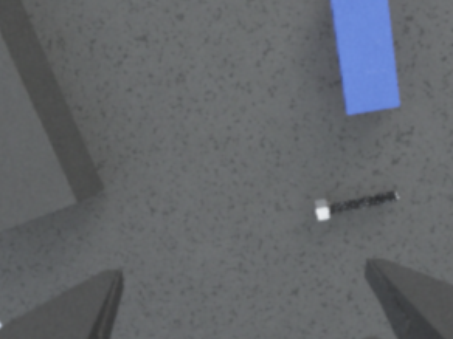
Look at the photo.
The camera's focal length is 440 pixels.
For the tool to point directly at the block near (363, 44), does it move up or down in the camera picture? up
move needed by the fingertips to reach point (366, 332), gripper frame right 70 millimetres, down 83 millimetres, forward 70 millimetres
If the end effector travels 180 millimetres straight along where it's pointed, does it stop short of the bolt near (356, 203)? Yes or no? no
